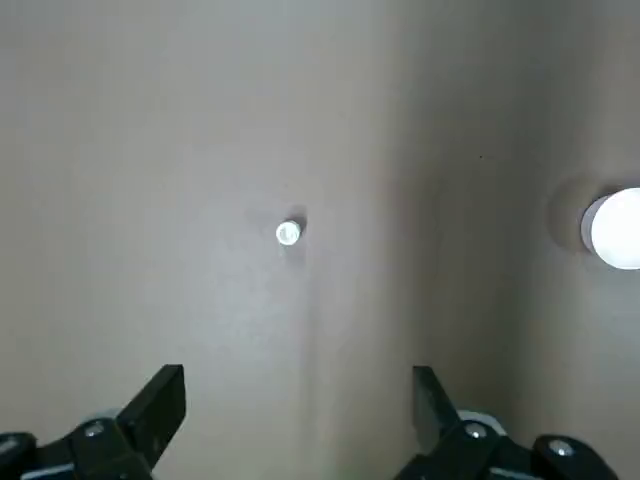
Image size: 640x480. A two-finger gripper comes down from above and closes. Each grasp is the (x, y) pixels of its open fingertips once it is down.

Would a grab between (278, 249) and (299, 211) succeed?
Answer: Yes

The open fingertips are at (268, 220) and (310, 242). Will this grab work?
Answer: Yes

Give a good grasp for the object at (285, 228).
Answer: [[277, 219], [302, 243]]

